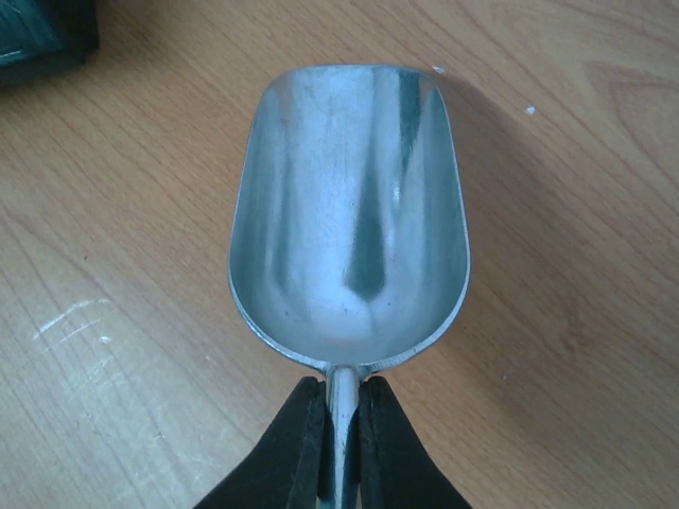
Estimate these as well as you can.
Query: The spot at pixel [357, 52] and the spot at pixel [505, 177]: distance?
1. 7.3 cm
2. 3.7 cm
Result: 1. 7.3 cm
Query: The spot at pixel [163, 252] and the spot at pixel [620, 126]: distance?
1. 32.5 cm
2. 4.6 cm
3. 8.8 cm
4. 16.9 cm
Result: 4. 16.9 cm
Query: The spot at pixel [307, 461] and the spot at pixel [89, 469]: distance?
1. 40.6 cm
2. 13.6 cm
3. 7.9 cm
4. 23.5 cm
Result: 2. 13.6 cm
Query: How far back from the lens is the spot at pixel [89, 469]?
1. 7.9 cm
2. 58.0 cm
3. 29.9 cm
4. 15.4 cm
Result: 4. 15.4 cm
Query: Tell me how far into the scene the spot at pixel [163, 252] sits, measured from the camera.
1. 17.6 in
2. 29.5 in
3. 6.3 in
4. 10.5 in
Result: 3. 6.3 in
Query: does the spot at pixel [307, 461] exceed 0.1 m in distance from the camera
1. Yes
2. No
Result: 2. No
